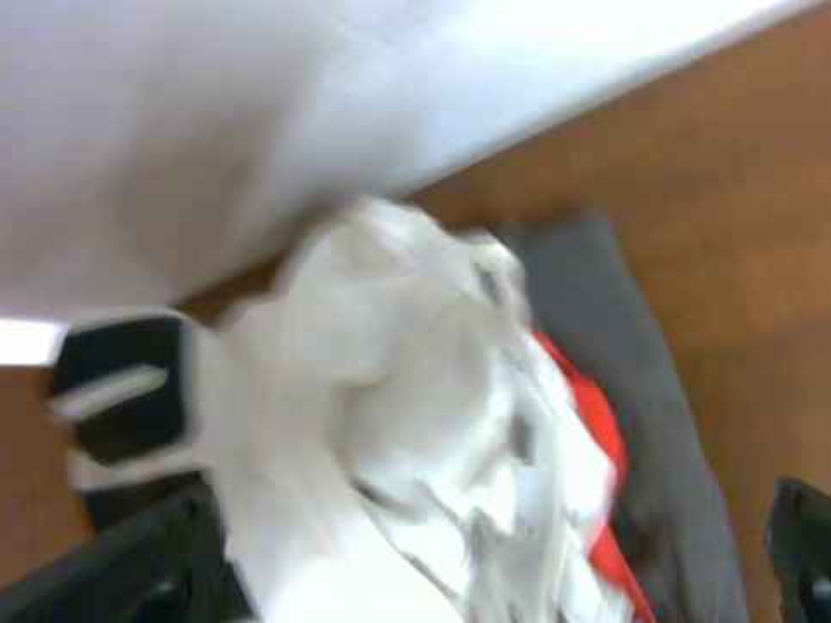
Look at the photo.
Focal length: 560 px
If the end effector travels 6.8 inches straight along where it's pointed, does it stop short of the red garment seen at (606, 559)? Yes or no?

No

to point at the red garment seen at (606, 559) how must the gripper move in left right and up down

Translate 1.6 inches to the right and 4.1 inches down.

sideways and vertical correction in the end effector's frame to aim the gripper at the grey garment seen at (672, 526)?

To center the grey garment seen at (672, 526) on the tool axis, the gripper moves 2.8 inches to the right and 4.0 inches down.

